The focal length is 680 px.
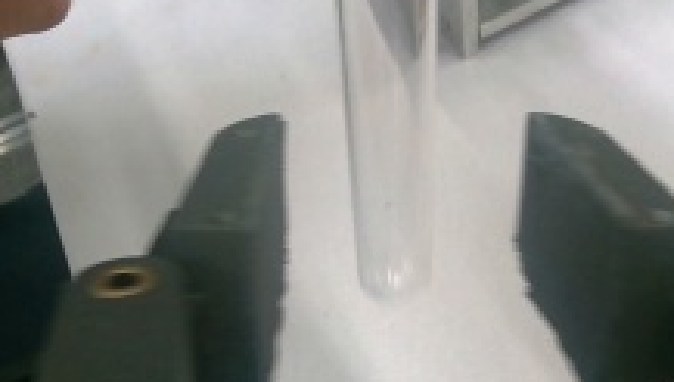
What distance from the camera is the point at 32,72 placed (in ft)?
1.00

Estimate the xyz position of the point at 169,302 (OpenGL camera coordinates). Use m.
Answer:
(-0.017, -0.011, -0.069)

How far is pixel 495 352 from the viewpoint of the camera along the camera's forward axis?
19.3cm

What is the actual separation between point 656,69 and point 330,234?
0.440 feet

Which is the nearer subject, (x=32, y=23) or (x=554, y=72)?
(x=32, y=23)

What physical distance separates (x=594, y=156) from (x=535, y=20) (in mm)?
196

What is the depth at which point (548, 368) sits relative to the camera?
18.7cm

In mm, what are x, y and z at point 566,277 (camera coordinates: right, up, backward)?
(30, -11, -88)

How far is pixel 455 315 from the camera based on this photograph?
0.20 m

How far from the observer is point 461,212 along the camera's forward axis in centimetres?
22.2

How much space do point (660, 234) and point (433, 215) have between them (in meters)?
0.15

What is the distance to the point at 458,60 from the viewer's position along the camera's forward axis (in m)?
0.26

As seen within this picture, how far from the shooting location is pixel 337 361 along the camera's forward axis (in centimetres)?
20.0

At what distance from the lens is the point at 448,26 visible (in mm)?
259

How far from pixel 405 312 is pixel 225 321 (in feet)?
0.43

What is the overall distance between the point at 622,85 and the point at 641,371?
18.5 cm

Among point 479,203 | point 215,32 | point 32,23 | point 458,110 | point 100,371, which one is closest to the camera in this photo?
point 100,371

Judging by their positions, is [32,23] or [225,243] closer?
[225,243]

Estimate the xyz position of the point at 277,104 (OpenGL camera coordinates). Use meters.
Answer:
(-0.023, 0.034, -0.267)

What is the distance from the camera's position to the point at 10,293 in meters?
0.29

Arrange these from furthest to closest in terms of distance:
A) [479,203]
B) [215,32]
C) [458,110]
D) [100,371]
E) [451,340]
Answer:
1. [215,32]
2. [458,110]
3. [479,203]
4. [451,340]
5. [100,371]

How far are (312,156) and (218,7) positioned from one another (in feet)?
0.34

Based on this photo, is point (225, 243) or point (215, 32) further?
point (215, 32)
